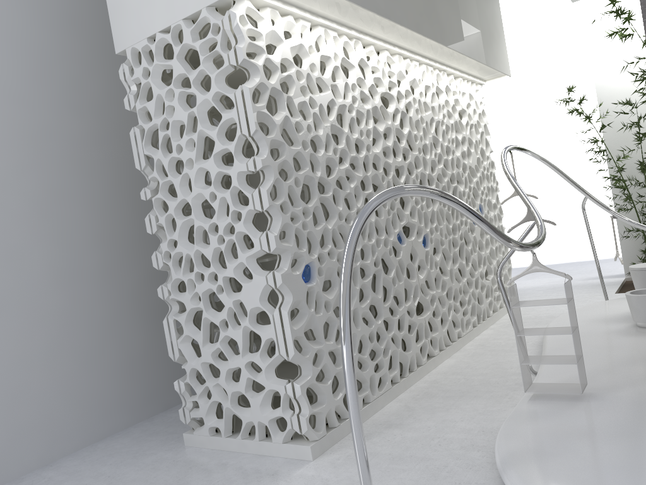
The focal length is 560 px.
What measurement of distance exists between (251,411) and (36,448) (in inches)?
74.6

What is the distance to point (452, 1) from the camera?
5.97 metres

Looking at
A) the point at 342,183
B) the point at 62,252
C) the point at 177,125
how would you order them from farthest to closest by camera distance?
the point at 62,252
the point at 342,183
the point at 177,125

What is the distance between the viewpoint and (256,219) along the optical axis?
4.96 metres

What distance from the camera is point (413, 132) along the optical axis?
5.74 metres

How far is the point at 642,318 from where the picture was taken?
4999mm

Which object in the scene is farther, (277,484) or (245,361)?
(245,361)

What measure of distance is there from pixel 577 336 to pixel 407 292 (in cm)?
183

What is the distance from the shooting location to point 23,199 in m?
4.63

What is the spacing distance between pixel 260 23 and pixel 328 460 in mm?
2994

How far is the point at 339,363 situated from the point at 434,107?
3.38 m

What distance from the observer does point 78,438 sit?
476cm

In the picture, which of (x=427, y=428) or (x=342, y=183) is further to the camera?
(x=342, y=183)

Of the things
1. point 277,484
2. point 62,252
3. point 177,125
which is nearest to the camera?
point 277,484

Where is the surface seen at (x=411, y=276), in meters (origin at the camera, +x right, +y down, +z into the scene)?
(0.84, 0.33, 5.32)

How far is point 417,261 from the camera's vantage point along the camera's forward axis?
5.39m

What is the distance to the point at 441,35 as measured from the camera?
555cm

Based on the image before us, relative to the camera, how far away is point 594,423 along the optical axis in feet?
10.5

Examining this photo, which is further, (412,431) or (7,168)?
(7,168)

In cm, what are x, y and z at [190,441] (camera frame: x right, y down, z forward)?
(-103, 155, 437)

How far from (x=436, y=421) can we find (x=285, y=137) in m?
2.32

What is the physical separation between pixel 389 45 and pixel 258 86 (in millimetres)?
2092

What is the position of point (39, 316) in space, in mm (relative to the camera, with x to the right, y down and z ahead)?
(-2343, 613, 4623)
